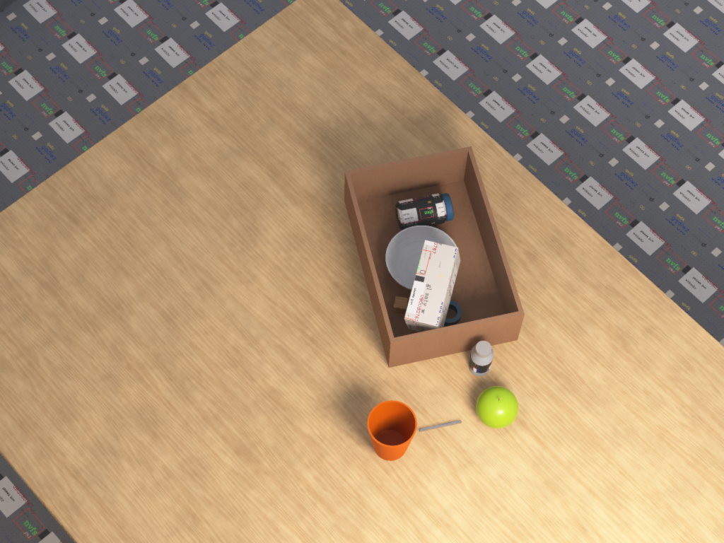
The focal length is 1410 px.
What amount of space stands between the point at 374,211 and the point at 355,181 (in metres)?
0.096

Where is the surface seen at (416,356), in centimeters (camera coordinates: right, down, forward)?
(10.5, 16.4, 272.1)

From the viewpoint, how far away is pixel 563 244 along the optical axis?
9.393 ft

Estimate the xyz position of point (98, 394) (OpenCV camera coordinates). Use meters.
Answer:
(-0.504, 0.235, 2.705)

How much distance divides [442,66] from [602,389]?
1.472 m

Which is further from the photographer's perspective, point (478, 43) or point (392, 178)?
point (478, 43)

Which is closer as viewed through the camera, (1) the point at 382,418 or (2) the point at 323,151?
(1) the point at 382,418

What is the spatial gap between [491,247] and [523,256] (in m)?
0.093

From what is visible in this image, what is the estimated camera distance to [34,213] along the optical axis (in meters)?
2.879

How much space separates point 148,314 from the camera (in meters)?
2.782

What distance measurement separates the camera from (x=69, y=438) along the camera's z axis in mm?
2664

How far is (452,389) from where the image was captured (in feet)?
8.920

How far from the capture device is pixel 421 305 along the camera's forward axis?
8.693 ft

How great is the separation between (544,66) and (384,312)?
4.968ft

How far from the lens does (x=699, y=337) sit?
2.775 metres

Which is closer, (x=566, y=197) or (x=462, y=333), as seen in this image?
(x=462, y=333)

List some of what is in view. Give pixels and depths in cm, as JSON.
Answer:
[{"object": "jar", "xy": [424, 211], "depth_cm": 282.4}]

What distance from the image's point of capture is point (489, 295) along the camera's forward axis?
2806mm
